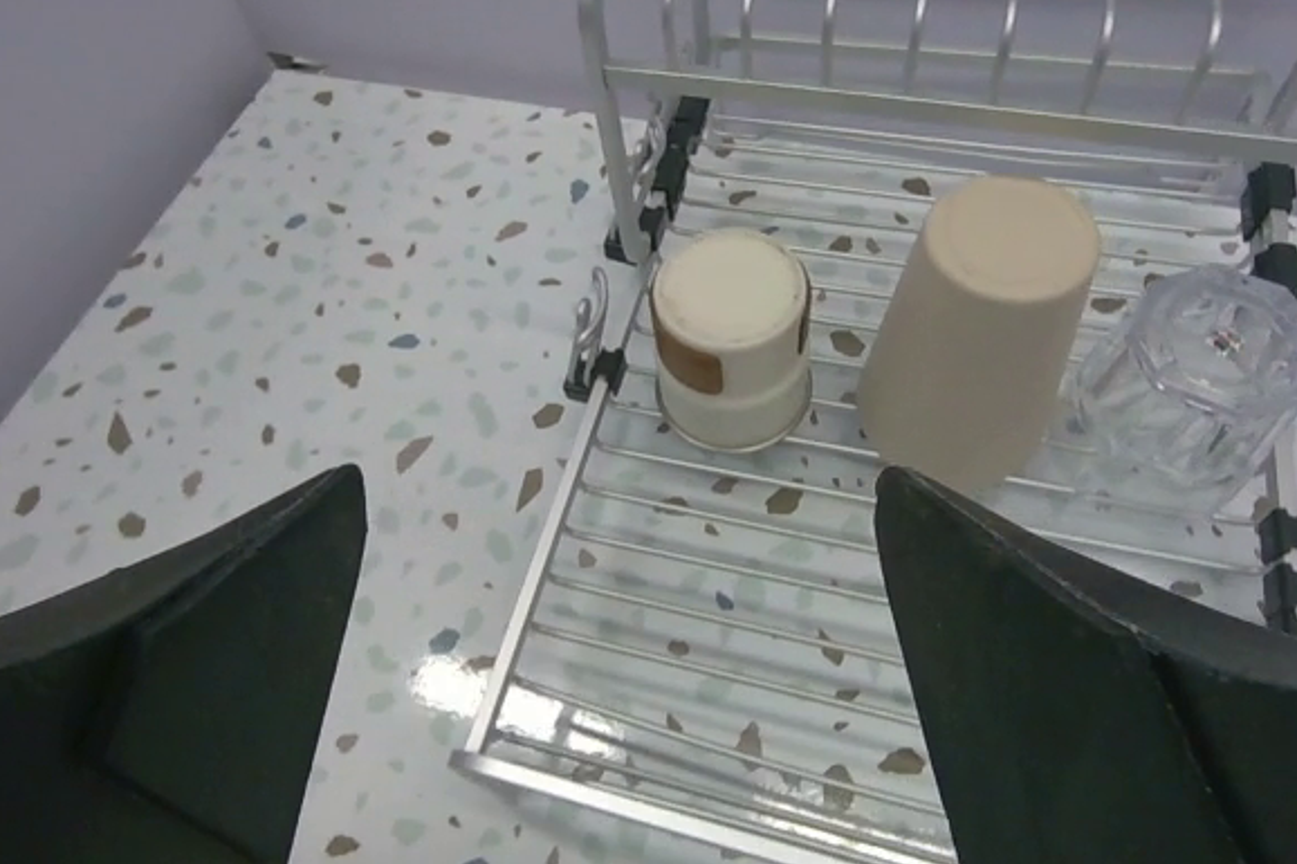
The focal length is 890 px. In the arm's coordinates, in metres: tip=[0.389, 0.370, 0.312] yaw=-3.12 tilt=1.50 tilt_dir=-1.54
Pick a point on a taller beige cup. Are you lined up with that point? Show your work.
Taller beige cup: at (963, 369)
Where the gripper would land if lowered straight down: (723, 807)
Gap right in the picture ≈ 0.107 m
Gap up in the picture ≈ 0.128 m
Picture right, in the arm's axes = (cos(yaw), sin(yaw)) = (cos(-3.12), sin(-3.12)) = (-1.000, -0.022)
Picture up, in the arm's axes = (-sin(yaw), cos(yaw)) = (0.022, -1.000)
Move = gap right * picture right + gap up * picture up = 0.107 * (-1.000, -0.022) + 0.128 * (0.022, -1.000) = (-0.104, -0.130) m
Goal = tip + move = (0.389, 0.370) + (-0.104, -0.130) = (0.285, 0.240) m
Length of the move = sqrt((-0.104)^2 + (-0.130)^2) = 0.166 m
Lined up (within 0.02 m)? 0.166 >= 0.02, so no
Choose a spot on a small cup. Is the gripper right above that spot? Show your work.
Small cup: at (730, 301)
Where the gripper would land if lowered straight down: (723, 807)
Gap right in the picture ≈ 0.021 m
Gap up in the picture ≈ 0.170 m
Picture right, in the arm's axes = (cos(yaw), sin(yaw)) = (cos(-3.12), sin(-3.12)) = (-1.000, -0.022)
Picture up, in the arm's axes = (-sin(yaw), cos(yaw)) = (0.022, -1.000)
Move = gap right * picture right + gap up * picture up = 0.021 * (-1.000, -0.022) + 0.170 * (0.022, -1.000) = (-0.017, -0.170) m
Goal = tip + move = (0.389, 0.370) + (-0.017, -0.170) = (0.372, 0.200) m
Length of the move = sqrt((-0.017)^2 + (-0.170)^2) = 0.171 m
Lined up (within 0.02 m)? 0.171 >= 0.02, so no
